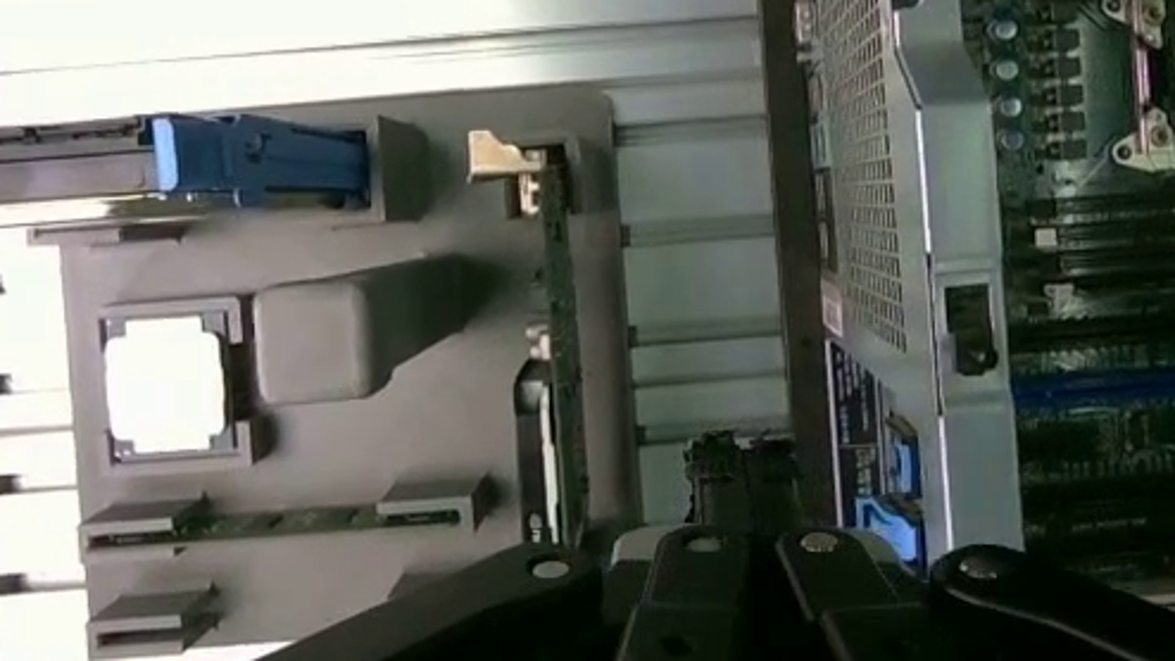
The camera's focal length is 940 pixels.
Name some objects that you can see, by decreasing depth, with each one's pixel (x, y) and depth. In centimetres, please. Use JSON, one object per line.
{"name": "gray component tray", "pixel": [445, 417], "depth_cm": 36.6}
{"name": "gray component tray", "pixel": [241, 441], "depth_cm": 35.3}
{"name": "blue plastic connector", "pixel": [250, 160], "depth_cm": 24.1}
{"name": "blue plastic connector", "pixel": [893, 519], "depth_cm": 23.6}
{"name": "blue plastic connector", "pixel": [907, 481], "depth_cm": 22.6}

